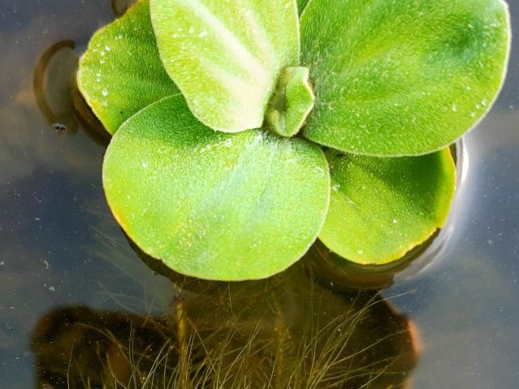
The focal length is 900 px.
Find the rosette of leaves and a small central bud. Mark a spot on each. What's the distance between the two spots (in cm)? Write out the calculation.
Rosette of leaves: pixel (296, 77), depth ≈ 14.2 cm
Small central bud: pixel (290, 101), depth ≈ 14.3 cm
Offset in the image plane ≈ 0.4 cm
Depth offset = 14.3 - 14.2 = 0.1 cm
Straight-line distance = √(offset in the image plane² + depth offset²) = √(0.4² + 0.1²) = 0.4 cm
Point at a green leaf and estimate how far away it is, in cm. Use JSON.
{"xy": [404, 42], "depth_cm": 13.9}
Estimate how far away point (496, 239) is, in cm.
17.7
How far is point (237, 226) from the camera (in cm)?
14.3
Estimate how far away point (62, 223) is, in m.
0.175
